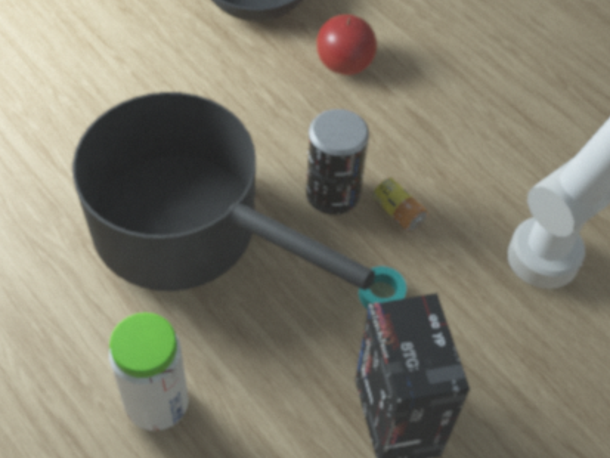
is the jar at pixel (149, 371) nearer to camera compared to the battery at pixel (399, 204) Yes
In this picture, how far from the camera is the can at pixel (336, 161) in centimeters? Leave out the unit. 103.8
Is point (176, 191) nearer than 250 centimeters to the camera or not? Yes
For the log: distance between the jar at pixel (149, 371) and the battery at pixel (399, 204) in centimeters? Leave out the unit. 38.3
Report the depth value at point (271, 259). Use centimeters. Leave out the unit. 109.1
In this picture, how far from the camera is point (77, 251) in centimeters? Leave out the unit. 108.7
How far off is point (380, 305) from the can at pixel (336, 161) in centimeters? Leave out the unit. 22.1
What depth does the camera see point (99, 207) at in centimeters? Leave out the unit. 111.8
